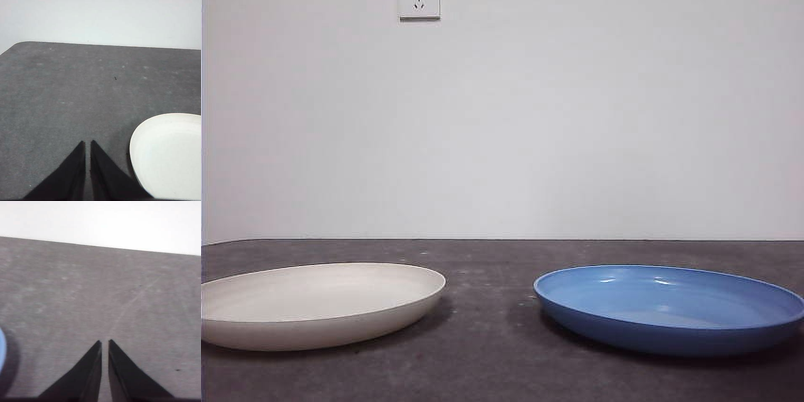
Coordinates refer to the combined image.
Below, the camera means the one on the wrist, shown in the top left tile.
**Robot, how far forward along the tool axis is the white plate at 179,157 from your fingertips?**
12.1 cm.

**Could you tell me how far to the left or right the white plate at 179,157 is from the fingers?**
Right 12.8 cm.

